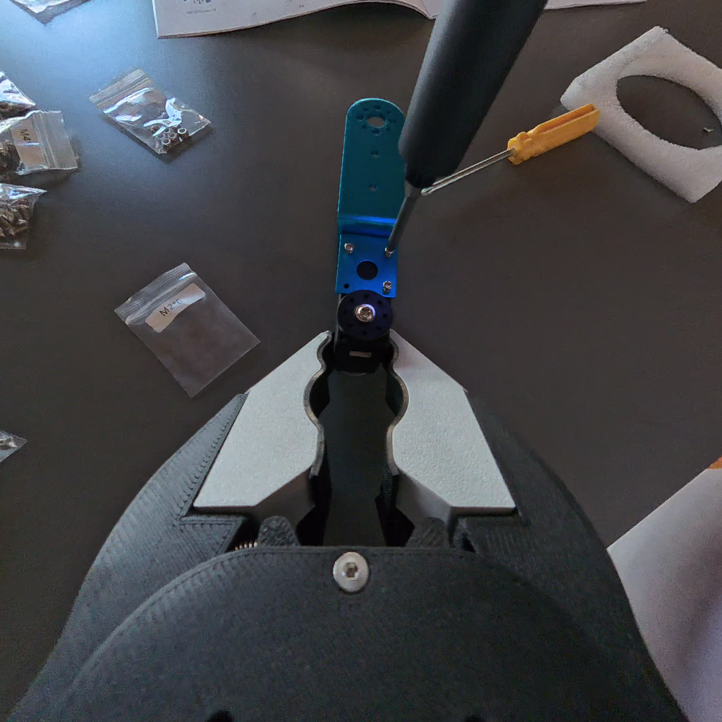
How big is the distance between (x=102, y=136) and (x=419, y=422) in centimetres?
25.2

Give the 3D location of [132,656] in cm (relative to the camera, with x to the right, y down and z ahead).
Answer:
(-3.2, 4.1, 4.2)

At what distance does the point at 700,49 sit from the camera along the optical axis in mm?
257

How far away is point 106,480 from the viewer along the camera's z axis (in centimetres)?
13.0

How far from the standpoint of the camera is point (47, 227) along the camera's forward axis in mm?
163

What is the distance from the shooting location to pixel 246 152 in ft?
0.621

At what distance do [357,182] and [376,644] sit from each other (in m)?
0.135

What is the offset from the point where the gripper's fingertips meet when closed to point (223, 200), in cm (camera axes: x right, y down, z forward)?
(-8.0, -7.9, 2.5)

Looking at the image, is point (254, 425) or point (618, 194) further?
point (618, 194)

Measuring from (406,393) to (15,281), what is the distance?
0.669 ft

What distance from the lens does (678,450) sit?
152 millimetres

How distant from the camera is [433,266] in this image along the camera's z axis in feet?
0.573

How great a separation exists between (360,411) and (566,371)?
111 millimetres

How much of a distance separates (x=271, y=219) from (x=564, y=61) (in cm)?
27.0

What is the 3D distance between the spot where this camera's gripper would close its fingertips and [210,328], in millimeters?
76

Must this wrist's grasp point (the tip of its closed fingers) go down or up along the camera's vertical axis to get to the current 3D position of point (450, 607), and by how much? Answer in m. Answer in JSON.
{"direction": "down", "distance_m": 0.052}

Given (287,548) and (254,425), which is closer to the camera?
(287,548)

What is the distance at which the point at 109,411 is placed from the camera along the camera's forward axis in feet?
0.454

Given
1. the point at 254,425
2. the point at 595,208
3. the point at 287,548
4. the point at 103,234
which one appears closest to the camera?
the point at 287,548

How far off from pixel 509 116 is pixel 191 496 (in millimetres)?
291

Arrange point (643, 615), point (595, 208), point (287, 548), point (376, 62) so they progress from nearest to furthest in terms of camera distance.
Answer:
1. point (287, 548)
2. point (643, 615)
3. point (595, 208)
4. point (376, 62)

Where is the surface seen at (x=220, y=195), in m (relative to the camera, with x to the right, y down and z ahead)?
(-0.083, -0.098, 0.178)

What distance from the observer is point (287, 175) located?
0.187 meters

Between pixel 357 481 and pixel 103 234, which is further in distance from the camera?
pixel 103 234

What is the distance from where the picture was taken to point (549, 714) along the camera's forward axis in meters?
0.037

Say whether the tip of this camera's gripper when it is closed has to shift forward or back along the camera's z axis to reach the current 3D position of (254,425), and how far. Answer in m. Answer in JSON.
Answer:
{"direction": "back", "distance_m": 0.069}

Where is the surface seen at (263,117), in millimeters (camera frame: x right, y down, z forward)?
(-64, -160, 199)
